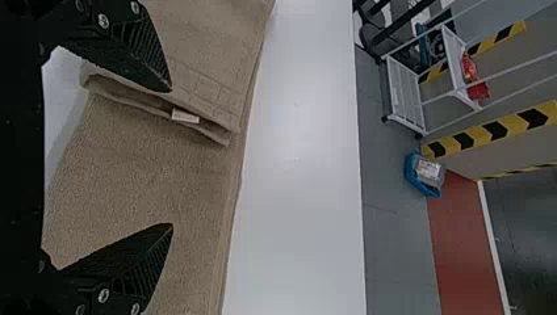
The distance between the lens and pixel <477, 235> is 2270 mm.
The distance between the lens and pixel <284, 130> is 397 mm.
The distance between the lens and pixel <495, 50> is 1900 mm.
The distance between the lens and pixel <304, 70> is 458 mm.
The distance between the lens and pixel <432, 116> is 2136 mm.
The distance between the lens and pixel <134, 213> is 258 mm.
